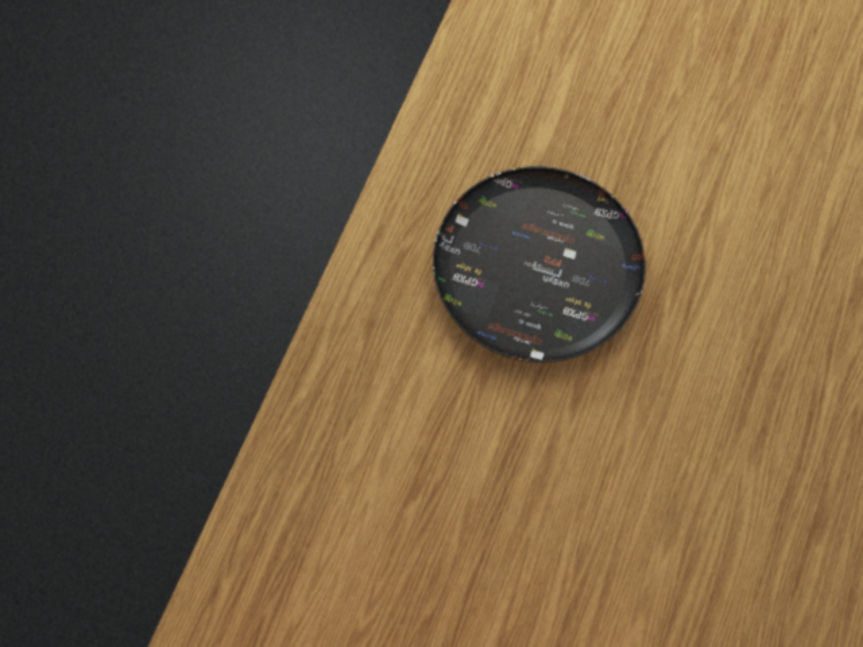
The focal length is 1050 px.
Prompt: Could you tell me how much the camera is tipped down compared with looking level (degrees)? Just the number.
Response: 70

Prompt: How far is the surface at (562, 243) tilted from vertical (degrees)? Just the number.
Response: 90

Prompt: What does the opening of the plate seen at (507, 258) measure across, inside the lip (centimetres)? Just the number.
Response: 17

